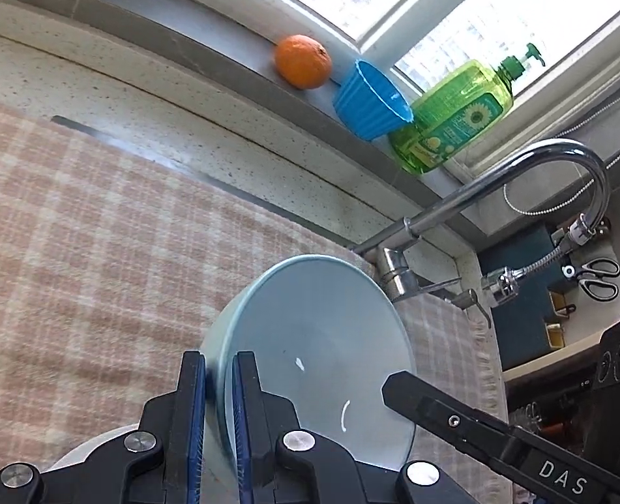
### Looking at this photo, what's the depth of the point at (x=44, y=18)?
31.2cm

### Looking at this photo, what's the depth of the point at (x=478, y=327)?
69.6cm

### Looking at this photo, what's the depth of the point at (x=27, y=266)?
22.3cm

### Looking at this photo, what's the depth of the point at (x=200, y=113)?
46.6cm

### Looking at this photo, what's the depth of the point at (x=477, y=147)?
79.7cm

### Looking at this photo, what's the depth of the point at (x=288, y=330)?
17.0cm

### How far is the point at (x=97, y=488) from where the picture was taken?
5.5cm

